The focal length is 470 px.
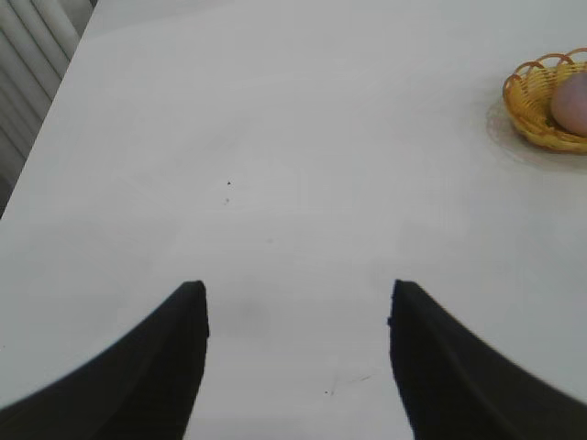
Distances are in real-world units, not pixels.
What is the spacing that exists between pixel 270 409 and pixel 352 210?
182 millimetres

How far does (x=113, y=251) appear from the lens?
41.8 cm

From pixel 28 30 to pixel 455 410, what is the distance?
0.705 metres

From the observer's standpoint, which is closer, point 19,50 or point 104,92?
point 104,92

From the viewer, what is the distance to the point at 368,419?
32.4 centimetres

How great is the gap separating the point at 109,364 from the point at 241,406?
0.912ft

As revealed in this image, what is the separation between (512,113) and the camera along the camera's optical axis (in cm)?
44.7

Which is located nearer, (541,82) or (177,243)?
(177,243)

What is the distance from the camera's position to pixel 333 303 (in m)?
0.376

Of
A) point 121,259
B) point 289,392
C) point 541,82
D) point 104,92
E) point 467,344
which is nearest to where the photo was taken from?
point 467,344

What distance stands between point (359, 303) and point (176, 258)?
160mm

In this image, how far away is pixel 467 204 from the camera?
1.385 feet

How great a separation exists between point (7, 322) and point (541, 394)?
1.372 feet

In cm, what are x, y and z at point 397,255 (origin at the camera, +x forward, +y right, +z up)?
(39.7, 8.2, -4.0)

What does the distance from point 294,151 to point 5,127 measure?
1.370ft

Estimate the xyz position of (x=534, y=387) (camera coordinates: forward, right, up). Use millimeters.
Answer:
(76, 37, -29)

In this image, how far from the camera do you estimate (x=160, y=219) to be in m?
0.435

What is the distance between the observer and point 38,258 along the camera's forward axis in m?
0.418

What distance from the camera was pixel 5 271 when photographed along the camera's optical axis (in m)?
0.412

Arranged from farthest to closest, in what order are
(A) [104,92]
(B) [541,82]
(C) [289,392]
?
(A) [104,92] > (B) [541,82] > (C) [289,392]

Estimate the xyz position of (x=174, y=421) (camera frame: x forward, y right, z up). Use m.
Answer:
(0.097, -0.025, -0.044)

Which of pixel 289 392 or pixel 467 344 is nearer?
pixel 467 344

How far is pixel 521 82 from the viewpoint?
47.9cm
